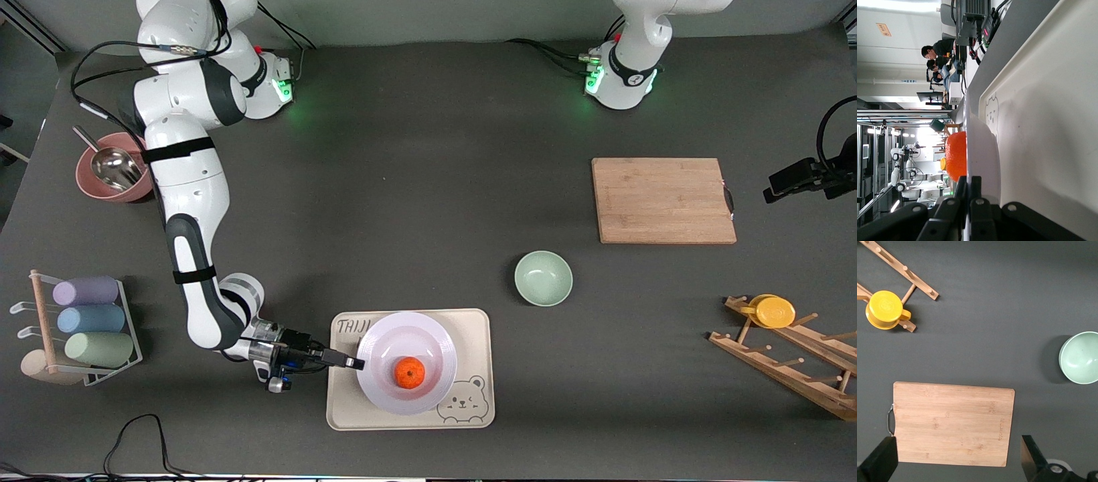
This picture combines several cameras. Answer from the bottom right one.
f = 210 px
Question: Along the approach axis only, how far from the fingertips to the wooden cutting board at pixel column 953, row 423? (in meters) Number only.
Answer: 0.423

Question: left or right for the wooden cutting board at pixel column 953, row 423
Answer: left

